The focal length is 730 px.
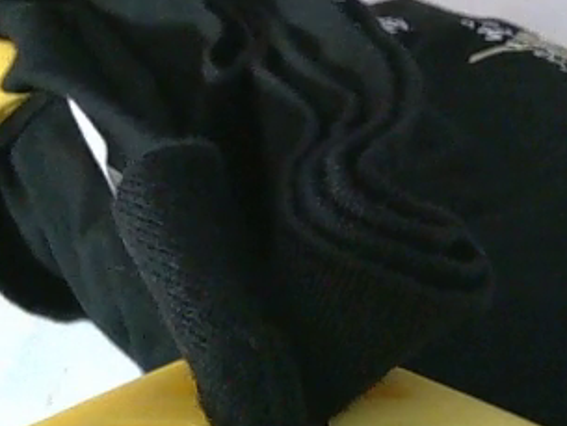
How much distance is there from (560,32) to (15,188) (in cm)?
27.8

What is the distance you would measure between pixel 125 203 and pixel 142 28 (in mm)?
99

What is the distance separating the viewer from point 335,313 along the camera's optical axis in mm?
77

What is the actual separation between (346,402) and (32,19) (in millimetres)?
157

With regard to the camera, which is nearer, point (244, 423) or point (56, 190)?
point (244, 423)

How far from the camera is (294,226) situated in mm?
82

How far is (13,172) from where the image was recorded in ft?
0.763

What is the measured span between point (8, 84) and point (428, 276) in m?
0.166

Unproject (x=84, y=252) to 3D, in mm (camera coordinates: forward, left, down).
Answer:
(202, 54, 10)

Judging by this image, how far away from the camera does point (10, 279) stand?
0.256 meters

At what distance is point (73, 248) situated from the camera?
21.2 centimetres

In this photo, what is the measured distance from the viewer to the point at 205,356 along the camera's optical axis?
0.242 ft

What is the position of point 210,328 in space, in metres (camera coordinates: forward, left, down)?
(0.074, 0.007, 0.011)

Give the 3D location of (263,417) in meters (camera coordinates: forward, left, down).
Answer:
(0.069, 0.002, 0.018)

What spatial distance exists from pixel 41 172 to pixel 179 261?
0.153m

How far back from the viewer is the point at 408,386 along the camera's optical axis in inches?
3.20

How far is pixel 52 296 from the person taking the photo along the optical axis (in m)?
0.257

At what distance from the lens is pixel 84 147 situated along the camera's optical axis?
0.679 feet
